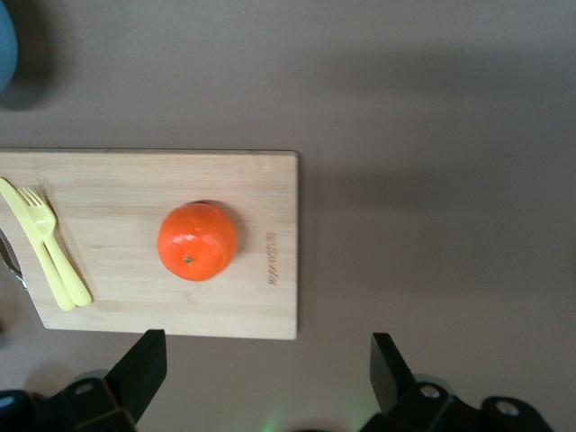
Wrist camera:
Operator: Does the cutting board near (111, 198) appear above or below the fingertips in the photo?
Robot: above
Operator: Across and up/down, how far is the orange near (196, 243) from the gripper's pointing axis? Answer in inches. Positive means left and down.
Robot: (3.0, -1.1)
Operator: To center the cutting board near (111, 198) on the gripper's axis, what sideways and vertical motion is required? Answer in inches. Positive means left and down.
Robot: (6.9, -2.6)
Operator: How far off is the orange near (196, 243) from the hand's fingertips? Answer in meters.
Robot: 0.174
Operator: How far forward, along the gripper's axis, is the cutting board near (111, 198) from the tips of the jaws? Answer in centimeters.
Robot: 20.0
